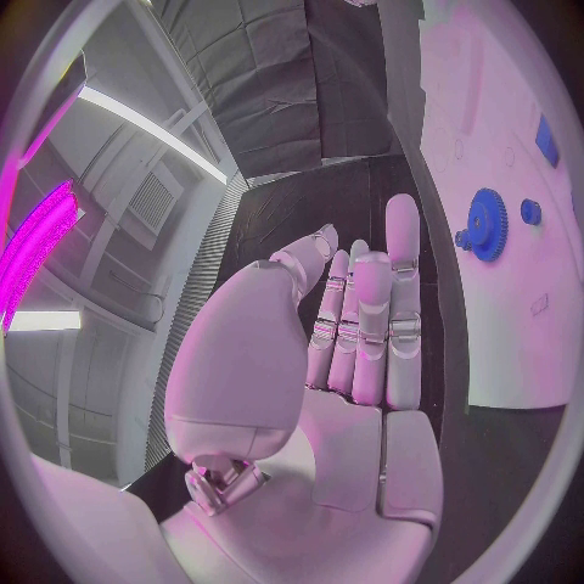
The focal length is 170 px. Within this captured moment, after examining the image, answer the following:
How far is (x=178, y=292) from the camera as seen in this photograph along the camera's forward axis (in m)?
1.26

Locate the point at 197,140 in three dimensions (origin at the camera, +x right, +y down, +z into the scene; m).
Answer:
(-1.370, -1.738, 1.718)

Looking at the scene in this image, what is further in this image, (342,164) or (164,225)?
(164,225)

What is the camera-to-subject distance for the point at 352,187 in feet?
2.94

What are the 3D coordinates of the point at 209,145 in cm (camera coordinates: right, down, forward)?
(-128.1, -180.0, 192.7)

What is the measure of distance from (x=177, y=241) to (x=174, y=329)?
0.92 metres

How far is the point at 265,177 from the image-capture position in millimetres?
1355

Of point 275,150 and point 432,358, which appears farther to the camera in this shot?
point 275,150

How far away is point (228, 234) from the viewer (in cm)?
127.9

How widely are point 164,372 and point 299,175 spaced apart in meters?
1.62

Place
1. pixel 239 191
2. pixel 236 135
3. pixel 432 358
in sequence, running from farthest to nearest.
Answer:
pixel 239 191, pixel 236 135, pixel 432 358

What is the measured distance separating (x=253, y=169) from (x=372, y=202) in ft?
3.19

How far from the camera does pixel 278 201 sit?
1123mm

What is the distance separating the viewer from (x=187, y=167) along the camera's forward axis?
172.4 centimetres

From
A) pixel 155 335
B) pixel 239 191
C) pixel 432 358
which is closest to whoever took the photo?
pixel 432 358

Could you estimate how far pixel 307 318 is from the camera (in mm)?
760

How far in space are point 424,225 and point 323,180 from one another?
67.7 cm

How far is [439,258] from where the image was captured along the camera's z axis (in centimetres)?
20.7

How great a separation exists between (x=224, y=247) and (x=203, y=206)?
0.91 m

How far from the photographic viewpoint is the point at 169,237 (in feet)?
5.22

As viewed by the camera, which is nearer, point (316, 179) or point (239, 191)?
point (316, 179)

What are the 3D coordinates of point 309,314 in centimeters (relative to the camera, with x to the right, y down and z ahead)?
(7.0, 7.7, 76.2)

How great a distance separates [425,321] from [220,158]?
9.923ft
